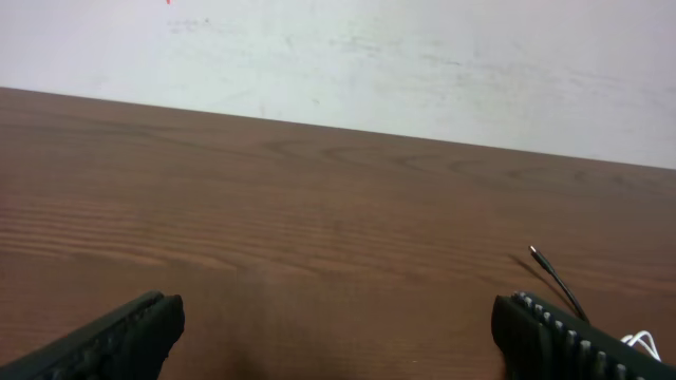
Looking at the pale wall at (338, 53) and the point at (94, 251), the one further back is the pale wall at (338, 53).
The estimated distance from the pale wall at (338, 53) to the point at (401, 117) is 6.3 inches.
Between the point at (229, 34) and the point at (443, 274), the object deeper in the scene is the point at (229, 34).
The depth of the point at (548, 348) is 2.8 inches.
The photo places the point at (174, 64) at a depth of 21.5 inches.
